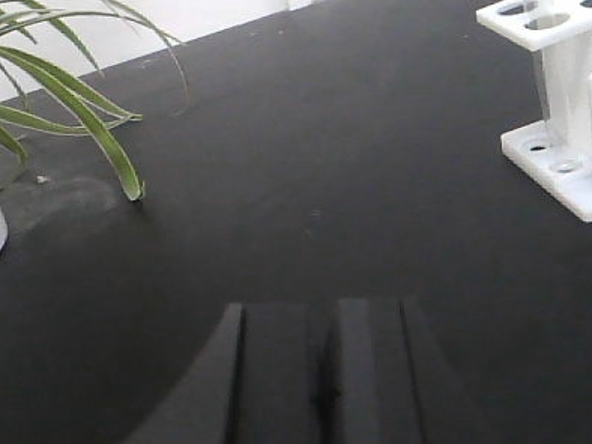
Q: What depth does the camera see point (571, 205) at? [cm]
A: 39.4 cm
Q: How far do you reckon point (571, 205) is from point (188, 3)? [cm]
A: 60.3 cm
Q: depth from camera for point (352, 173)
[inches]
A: 19.6 in
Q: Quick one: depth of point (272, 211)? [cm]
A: 48.6 cm
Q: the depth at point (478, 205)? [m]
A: 0.424 m
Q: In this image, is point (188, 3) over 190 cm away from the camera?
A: no
